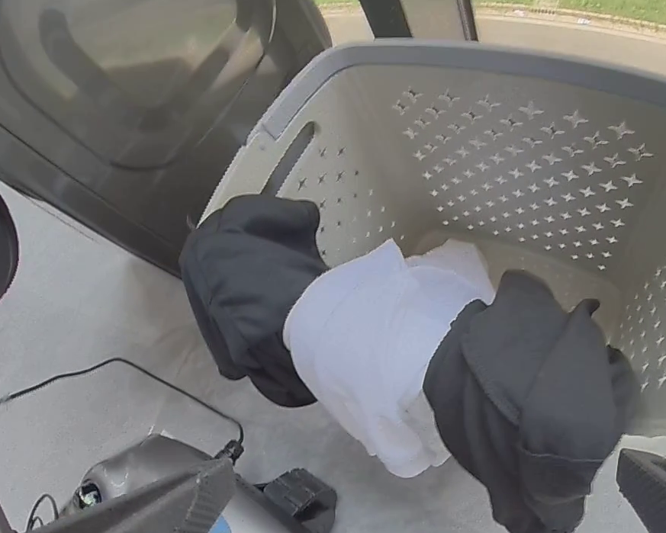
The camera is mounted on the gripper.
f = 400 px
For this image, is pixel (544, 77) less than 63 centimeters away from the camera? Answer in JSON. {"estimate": true}
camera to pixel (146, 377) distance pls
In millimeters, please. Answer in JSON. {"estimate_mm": 775}
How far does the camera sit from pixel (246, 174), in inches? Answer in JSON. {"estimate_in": 14.5}
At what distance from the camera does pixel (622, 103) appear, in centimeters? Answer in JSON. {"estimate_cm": 24.3}
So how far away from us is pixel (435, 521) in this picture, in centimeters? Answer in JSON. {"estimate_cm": 43.3}
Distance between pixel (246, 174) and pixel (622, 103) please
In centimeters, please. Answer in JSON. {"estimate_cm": 33.1}
